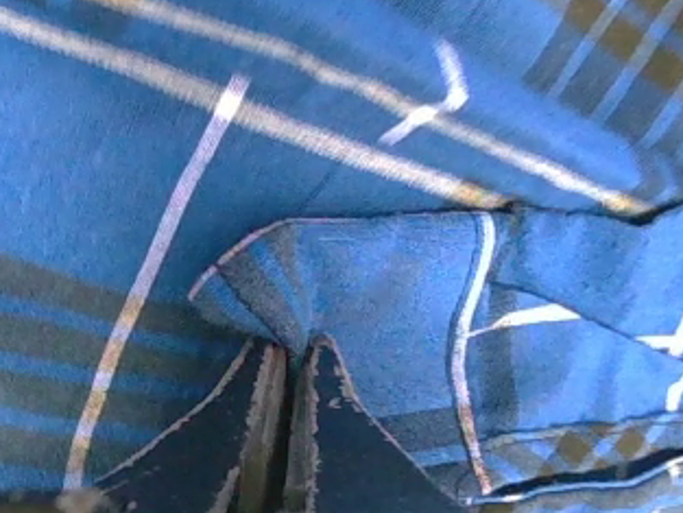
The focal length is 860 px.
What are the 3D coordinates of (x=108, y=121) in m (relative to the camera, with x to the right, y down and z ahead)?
(-0.033, -0.019, 0.121)

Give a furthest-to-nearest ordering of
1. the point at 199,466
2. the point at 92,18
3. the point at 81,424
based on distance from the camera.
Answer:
the point at 81,424 → the point at 92,18 → the point at 199,466

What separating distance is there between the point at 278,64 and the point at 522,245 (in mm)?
58

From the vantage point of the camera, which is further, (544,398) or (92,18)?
(544,398)

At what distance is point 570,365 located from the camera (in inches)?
6.42

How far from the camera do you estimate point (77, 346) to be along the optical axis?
0.134m

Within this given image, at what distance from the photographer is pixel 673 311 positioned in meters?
0.165

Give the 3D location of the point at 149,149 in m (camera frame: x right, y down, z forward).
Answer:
(-0.028, -0.016, 0.125)

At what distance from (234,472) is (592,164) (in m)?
0.089

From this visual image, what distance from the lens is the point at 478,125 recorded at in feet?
0.434

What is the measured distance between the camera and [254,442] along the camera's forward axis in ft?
0.311

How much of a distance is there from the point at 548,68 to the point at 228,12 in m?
0.061

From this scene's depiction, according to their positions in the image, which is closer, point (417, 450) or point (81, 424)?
point (81, 424)

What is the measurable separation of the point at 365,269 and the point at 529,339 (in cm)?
3.8

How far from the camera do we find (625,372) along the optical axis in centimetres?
16.8

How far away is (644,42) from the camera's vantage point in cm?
14.9

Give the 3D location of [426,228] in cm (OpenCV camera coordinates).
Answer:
(1.4, -0.5, 14.3)

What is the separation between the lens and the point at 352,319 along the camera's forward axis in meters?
0.147

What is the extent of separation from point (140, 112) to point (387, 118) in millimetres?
37

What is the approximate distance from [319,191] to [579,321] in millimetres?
58

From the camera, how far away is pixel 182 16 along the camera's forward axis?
11.2 centimetres

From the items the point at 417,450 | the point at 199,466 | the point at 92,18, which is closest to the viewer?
the point at 199,466

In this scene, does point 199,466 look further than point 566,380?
No
